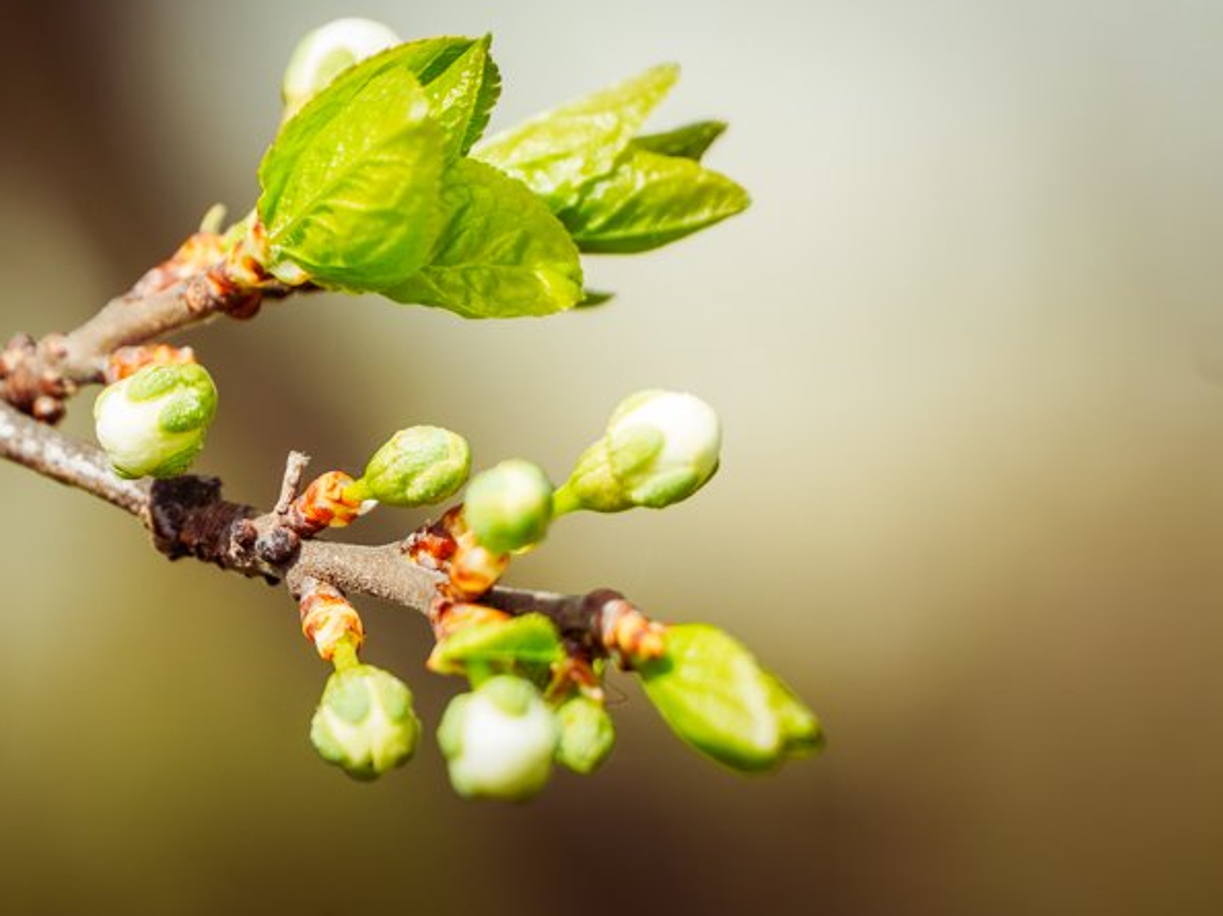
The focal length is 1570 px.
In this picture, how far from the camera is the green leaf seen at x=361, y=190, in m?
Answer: 0.074
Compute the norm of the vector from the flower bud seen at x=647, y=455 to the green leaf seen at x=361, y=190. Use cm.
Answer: 1.8
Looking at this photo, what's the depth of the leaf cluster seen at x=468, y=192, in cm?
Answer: 7.7
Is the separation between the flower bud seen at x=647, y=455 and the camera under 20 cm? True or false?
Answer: true
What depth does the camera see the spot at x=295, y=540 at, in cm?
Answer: 8.0
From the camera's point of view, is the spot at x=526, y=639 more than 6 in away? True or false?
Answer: false
